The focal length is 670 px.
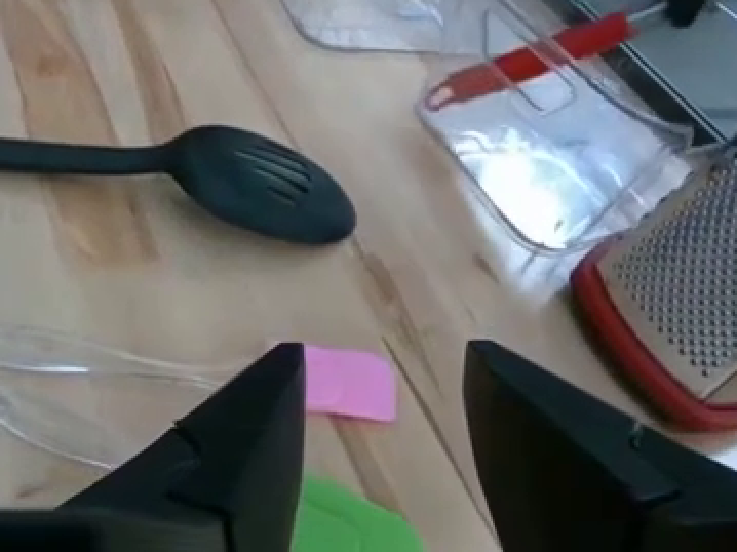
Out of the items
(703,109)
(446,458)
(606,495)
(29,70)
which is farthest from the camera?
(703,109)

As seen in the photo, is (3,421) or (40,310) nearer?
(3,421)

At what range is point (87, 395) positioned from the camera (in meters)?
0.253

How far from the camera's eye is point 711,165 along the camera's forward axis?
31.3 centimetres

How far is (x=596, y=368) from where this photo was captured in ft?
1.173

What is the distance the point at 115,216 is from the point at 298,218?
0.088m

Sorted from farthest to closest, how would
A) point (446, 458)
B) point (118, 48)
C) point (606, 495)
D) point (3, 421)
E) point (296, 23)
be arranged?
point (296, 23) → point (118, 48) → point (446, 458) → point (3, 421) → point (606, 495)

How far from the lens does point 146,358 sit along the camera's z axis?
0.272m

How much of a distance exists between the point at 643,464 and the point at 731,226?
27.3cm

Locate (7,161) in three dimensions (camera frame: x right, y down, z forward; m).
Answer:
(-0.170, -0.054, 0.305)

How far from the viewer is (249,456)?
0.221ft

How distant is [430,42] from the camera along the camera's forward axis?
52.4cm

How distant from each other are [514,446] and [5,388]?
22.1 centimetres

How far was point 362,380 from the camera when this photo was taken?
0.980 ft

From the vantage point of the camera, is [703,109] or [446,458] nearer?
[446,458]

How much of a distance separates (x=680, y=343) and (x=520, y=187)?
15.1 cm

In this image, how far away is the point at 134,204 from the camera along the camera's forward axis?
322 millimetres

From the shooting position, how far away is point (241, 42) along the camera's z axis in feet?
1.448

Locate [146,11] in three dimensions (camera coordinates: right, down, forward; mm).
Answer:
(-146, -174, 428)

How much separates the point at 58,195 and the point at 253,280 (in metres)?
0.100

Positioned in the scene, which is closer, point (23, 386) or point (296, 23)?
point (23, 386)

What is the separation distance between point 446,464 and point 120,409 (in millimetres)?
137

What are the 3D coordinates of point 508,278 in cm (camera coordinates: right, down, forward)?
(7.8, 0.1, 38.0)
